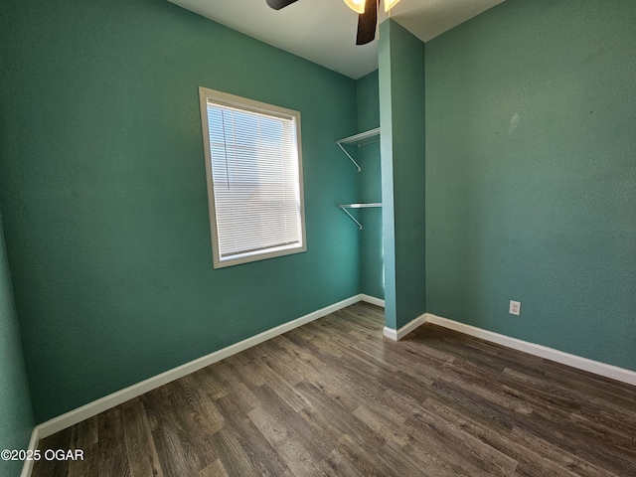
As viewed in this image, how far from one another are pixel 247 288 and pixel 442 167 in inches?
82.6

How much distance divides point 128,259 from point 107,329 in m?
0.45

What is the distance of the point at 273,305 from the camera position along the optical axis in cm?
248

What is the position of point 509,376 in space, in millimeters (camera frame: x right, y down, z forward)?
(1344, 967, 1820)

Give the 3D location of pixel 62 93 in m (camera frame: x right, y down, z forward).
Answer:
(-1.45, -0.82, 1.46)

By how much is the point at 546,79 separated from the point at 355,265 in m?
2.32

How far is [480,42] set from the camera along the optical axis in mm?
2082

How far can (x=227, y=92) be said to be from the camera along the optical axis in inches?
81.6

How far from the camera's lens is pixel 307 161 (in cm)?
264

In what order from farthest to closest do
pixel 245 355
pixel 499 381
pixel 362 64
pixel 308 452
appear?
pixel 362 64 → pixel 245 355 → pixel 499 381 → pixel 308 452

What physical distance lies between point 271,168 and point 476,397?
7.67ft

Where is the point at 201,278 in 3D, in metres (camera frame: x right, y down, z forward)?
(-0.91, 0.32, 2.03)

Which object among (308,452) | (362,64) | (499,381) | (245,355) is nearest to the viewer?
(308,452)

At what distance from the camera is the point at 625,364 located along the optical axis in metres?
1.71

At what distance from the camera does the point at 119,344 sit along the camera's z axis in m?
1.70

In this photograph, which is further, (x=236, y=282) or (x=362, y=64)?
(x=362, y=64)

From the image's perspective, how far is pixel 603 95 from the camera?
5.37 feet

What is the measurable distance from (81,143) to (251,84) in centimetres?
131

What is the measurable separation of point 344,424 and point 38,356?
5.81 feet

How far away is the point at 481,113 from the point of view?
7.02ft

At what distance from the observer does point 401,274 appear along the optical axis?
2.36 metres

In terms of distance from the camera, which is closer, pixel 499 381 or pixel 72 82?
pixel 72 82
